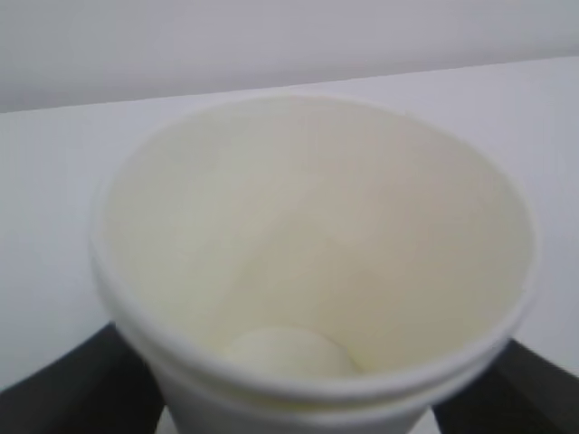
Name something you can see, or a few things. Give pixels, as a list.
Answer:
- cup (308,245)

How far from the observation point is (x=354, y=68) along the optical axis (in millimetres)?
368

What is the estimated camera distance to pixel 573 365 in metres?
0.16

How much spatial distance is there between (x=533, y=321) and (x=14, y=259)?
20.3 cm

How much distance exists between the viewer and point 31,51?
0.884 ft

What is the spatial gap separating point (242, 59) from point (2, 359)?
24.5 centimetres

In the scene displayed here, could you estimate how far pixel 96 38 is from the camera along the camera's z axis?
0.915 feet

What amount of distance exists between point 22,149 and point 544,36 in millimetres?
449

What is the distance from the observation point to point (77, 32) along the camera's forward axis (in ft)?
0.90

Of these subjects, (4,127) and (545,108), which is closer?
(4,127)

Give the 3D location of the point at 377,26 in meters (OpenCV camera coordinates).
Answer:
(0.069, -0.138, 0.351)

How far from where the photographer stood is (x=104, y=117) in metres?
0.27

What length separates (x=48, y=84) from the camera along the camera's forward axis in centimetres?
28.5

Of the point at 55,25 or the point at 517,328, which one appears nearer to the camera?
the point at 517,328

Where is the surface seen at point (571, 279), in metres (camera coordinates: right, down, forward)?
(0.121, 0.033, 0.194)

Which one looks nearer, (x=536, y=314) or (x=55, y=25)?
(x=536, y=314)

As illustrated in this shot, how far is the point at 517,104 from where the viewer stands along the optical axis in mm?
336

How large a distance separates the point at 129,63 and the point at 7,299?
0.19 metres
